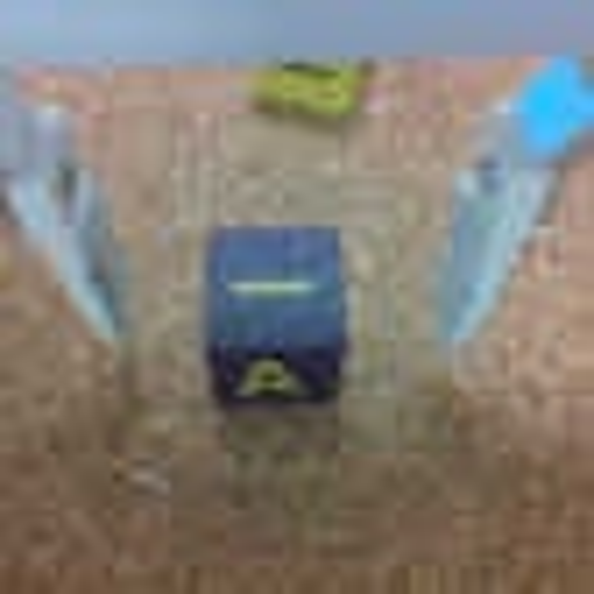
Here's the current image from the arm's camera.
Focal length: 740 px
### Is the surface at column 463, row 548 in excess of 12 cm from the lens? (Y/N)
Y.

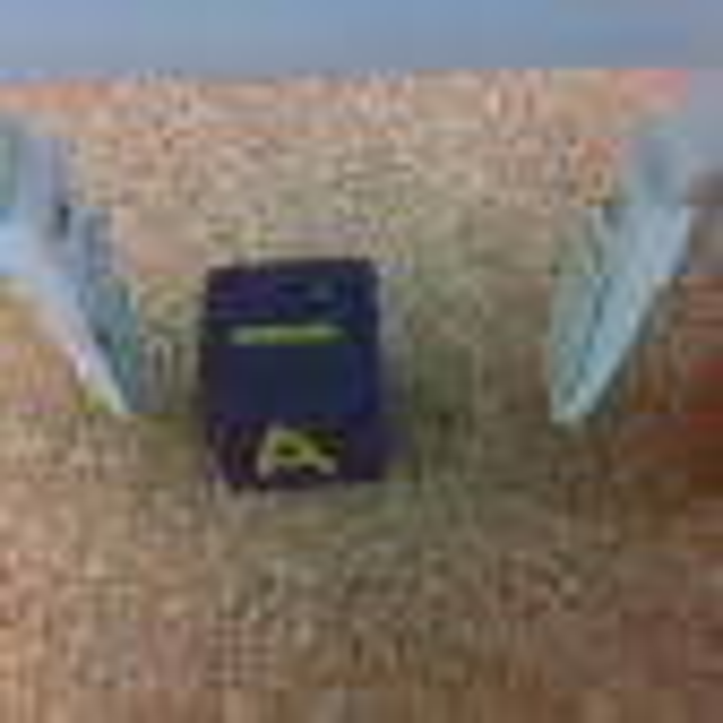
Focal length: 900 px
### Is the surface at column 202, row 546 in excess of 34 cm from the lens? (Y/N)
N.

